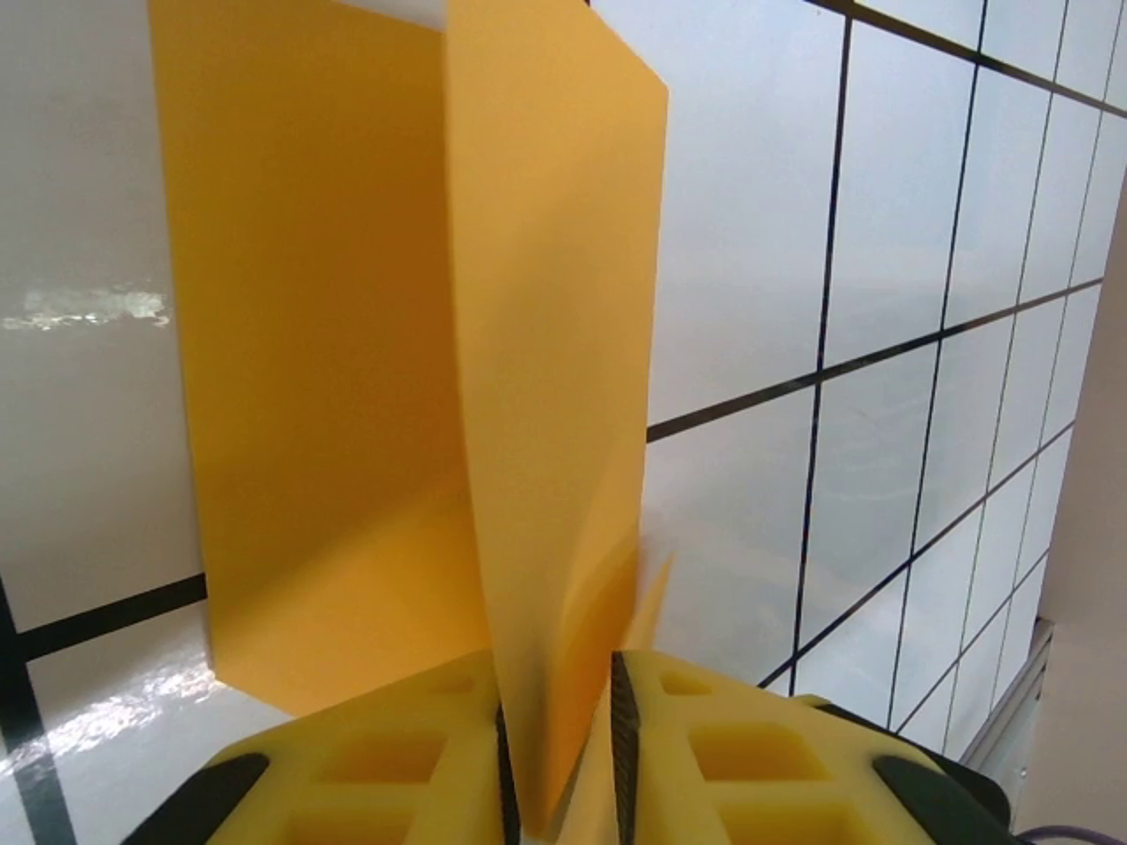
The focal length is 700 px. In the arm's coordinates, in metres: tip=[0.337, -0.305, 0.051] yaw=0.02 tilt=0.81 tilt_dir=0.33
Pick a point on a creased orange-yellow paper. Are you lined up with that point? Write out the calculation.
Creased orange-yellow paper: pixel (354, 352)
Going straight down, the gripper lands at: (414, 587)
Error right in the image ≈ -0.007 m
Error up in the image ≈ 0.041 m
Image right, in the arm's axes = (cos(yaw), sin(yaw)) = (cos(0.02), sin(0.02)) = (1.000, 0.020)
Image up, in the arm's axes = (-sin(yaw), cos(yaw)) = (-0.020, 1.000)
Move = error right × image right + error up × image up = -0.007 × (1.000, 0.020) + 0.041 × (-0.020, 1.000) = (-0.008, 0.041) m
New position = tip + move = (0.337, -0.305) + (-0.008, 0.041) = (0.329, -0.264) m
Distance to move = √((-0.008)² + 0.041²) = 0.042 m
Lined up (within 0.02 m)? 0.042 ≥ 0.02, so no
